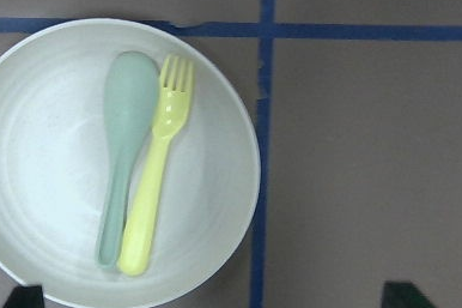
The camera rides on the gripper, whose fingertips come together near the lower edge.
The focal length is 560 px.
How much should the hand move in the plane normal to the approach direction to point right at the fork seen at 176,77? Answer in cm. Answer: left 1.3 cm and up 5.0 cm
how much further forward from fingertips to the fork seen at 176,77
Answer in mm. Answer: 226 mm
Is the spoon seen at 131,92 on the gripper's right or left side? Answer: left
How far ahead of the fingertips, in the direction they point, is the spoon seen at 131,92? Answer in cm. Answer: 23.0 cm
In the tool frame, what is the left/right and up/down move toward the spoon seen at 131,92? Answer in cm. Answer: left 4.4 cm and up 3.9 cm
